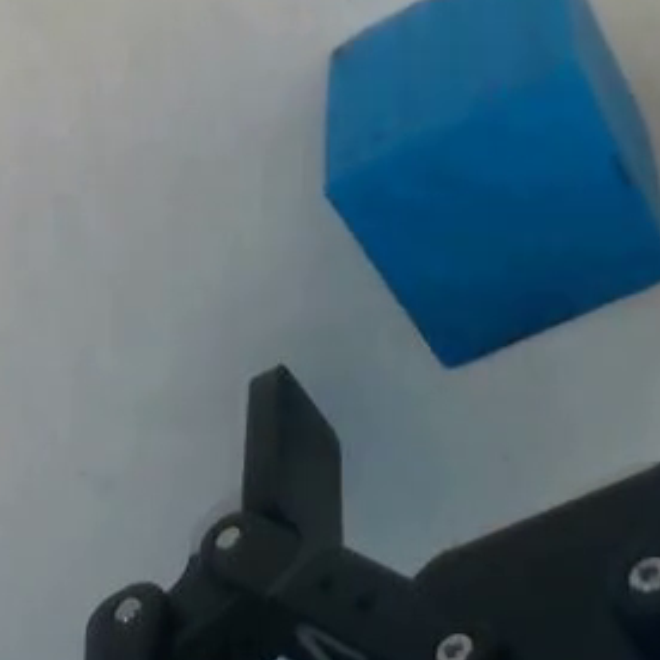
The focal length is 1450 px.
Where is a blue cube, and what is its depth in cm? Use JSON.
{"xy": [498, 149], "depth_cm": 24.6}
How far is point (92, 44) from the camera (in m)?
0.289
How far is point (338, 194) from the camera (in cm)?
25.4
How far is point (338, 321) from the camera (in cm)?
33.6
